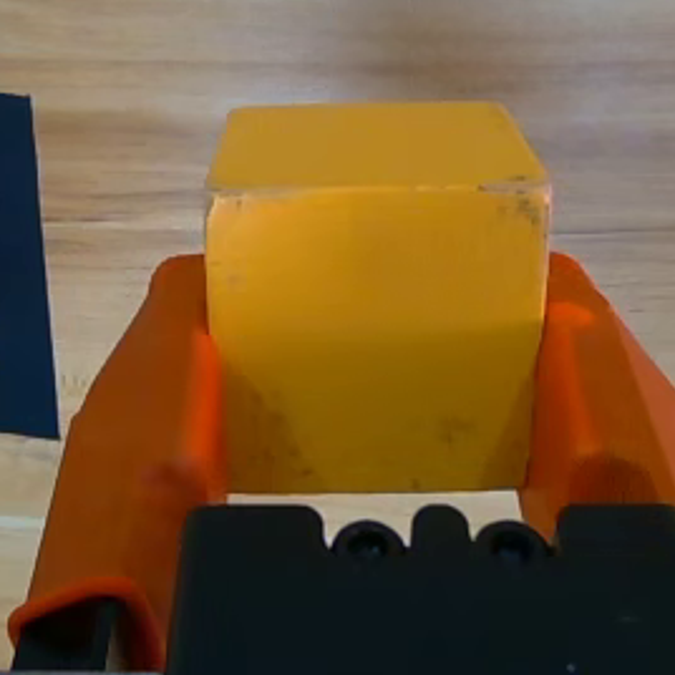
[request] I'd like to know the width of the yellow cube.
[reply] The yellow cube: about 4.0 cm.
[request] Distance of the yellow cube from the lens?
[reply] It's about 11.7 cm away.
